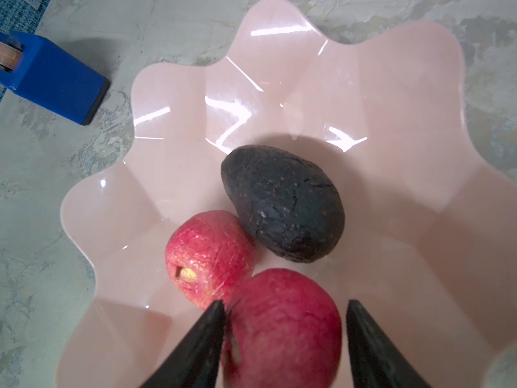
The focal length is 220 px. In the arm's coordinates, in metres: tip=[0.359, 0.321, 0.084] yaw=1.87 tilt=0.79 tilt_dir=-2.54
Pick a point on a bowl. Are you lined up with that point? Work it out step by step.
Bowl: pixel (462, 260)
Spot straight below the gripper: (283, 316)
Gap right in the picture ≈ 0.079 m
Gap up in the picture ≈ 0.021 m
Picture right, in the arm's axes = (cos(yaw), sin(yaw)) = (cos(1.87), sin(1.87)) = (-0.295, 0.956)
Picture up, in the arm's axes = (-sin(yaw), cos(yaw)) = (-0.956, -0.295)
Move = gap right · picture right + gap up · picture up = 0.079 · (-0.295, 0.956) + 0.021 · (-0.956, -0.295) = (-0.043, 0.069) m
Goal = tip + move = (0.359, 0.321) + (-0.043, 0.069) = (0.316, 0.390) m
Length of the move = √((-0.043)² + 0.069²) = 0.081 m
Lined up (within 0.02 m)? 0.081 ≥ 0.02, so no
